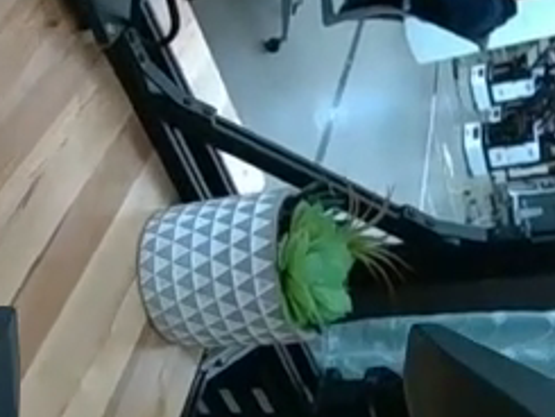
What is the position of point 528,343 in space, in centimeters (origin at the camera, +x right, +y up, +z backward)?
(91.6, -50.0, -281.8)

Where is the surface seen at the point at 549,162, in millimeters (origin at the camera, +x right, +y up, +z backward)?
(1853, 316, -5333)

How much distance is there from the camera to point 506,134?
5.416m

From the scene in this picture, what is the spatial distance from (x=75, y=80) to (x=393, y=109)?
15.318ft

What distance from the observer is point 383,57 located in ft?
16.960

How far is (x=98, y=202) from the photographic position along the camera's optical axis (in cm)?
59.7

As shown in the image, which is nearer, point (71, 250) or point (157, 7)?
point (71, 250)

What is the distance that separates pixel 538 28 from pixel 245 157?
17.174 ft

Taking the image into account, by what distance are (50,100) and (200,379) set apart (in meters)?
0.316

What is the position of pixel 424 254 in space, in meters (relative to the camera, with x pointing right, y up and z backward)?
(0.134, -0.044, -0.702)

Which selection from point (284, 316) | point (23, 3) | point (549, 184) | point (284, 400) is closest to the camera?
point (23, 3)

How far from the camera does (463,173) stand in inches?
213.51

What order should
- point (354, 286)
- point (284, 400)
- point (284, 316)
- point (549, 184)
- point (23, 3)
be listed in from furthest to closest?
point (549, 184) → point (284, 400) → point (354, 286) → point (284, 316) → point (23, 3)

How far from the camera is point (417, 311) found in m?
0.710

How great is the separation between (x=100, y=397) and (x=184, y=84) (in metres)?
0.313

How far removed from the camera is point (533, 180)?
17.557ft

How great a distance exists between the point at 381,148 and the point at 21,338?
14.547ft

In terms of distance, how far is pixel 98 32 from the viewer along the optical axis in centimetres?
59.9

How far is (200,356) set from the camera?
725 mm

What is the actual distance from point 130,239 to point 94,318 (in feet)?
0.293

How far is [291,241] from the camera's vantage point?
60.1 centimetres

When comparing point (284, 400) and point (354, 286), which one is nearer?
point (354, 286)
